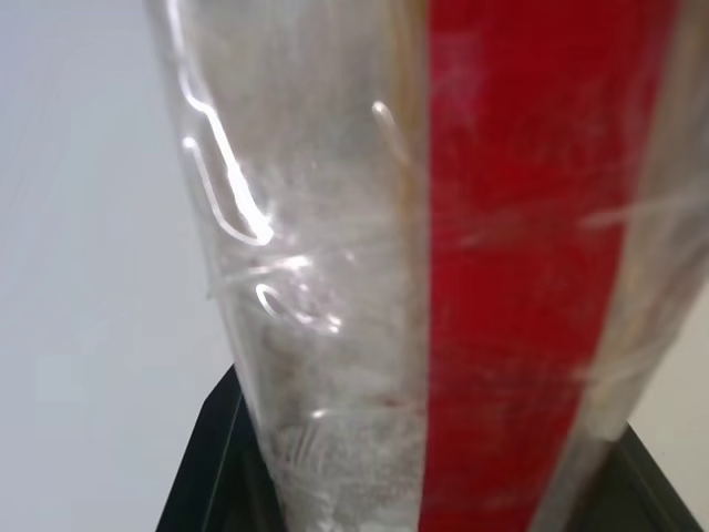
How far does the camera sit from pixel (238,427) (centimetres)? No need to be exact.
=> Approximately 7 centimetres.
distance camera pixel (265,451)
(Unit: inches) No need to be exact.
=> It's roughly 3 inches from the lens.
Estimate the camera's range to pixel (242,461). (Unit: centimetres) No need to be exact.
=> Approximately 7 centimetres.
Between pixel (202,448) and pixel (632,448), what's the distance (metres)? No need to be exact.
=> 0.07 metres
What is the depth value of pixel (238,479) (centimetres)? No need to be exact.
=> The depth is 6 centimetres.
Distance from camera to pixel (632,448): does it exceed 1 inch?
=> Yes
